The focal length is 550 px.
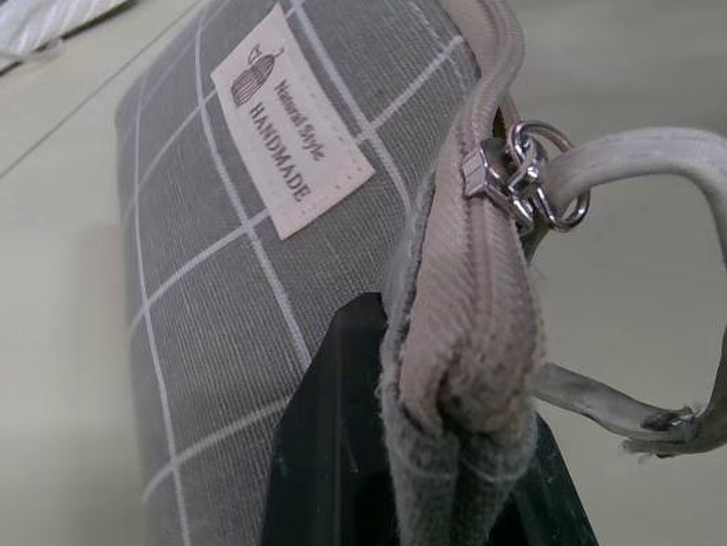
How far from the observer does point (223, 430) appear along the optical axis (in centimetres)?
10.3

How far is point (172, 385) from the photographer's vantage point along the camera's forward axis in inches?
4.59

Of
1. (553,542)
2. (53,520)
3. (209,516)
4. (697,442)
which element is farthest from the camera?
(53,520)

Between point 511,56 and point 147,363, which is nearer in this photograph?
point 511,56

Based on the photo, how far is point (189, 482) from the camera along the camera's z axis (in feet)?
0.35

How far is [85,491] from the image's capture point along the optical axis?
13.0 cm

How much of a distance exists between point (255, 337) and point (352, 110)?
4.9 centimetres

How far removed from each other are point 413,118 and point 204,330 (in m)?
0.06

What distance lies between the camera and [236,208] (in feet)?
0.40

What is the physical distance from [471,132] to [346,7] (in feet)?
0.20

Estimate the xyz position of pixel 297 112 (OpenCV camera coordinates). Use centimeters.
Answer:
(-1.5, -3.5, 11.9)

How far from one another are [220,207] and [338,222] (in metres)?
0.04

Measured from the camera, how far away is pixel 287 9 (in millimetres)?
132

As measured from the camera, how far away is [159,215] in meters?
0.14

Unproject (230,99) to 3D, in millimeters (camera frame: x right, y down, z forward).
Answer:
(-33, -44, 135)

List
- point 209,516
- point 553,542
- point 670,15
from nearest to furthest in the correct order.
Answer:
point 553,542
point 209,516
point 670,15

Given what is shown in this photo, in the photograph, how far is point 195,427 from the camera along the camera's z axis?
0.354ft

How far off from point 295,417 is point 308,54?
0.285 ft

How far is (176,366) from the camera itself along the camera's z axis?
0.384 ft

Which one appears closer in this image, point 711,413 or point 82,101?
point 711,413

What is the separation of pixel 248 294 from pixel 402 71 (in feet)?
0.18

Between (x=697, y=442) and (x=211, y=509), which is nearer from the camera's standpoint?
(x=697, y=442)

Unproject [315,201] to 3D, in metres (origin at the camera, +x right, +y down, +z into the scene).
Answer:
(-0.010, -0.014, 0.109)
